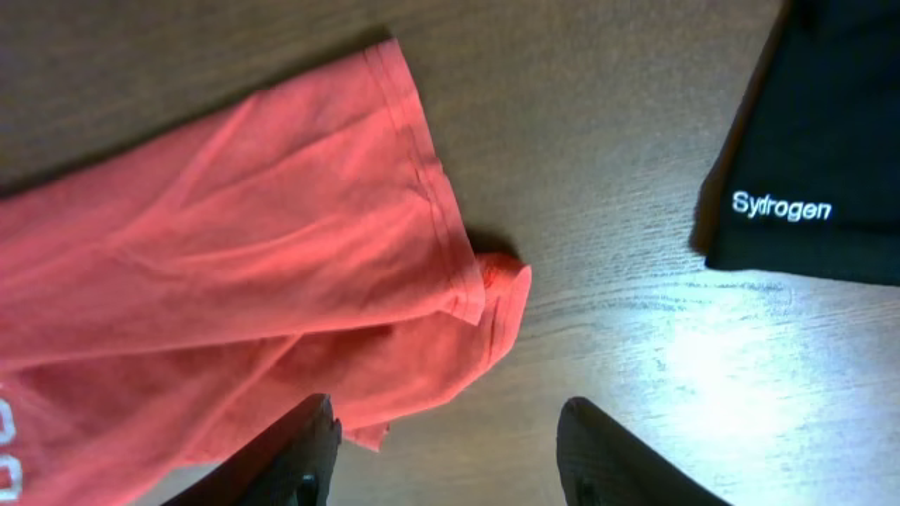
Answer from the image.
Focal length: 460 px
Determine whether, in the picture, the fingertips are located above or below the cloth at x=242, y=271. In the picture, the fingertips are below the cloth at x=242, y=271.
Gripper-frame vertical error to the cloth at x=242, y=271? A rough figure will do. Shift 0.04 m down.
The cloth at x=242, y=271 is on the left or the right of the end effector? Left, as far as I can tell.
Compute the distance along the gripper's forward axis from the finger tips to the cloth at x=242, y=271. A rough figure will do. About 0.15 m along the axis.
